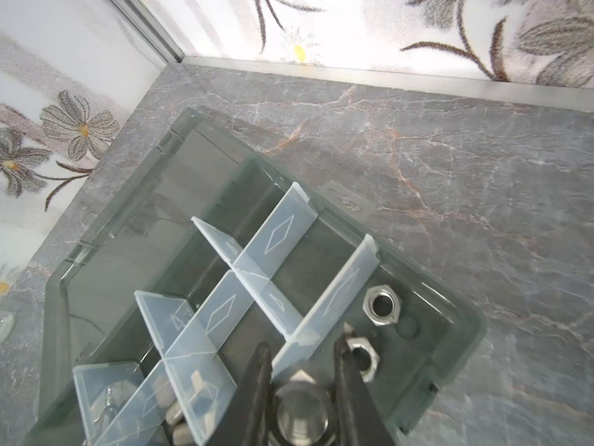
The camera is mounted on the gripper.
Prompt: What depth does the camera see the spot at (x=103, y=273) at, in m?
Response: 0.328 m

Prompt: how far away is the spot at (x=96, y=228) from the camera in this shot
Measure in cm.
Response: 37.2 cm

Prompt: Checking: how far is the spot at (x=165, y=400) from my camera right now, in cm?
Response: 19.8 cm

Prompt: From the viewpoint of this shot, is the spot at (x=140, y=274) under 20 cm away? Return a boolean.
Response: False

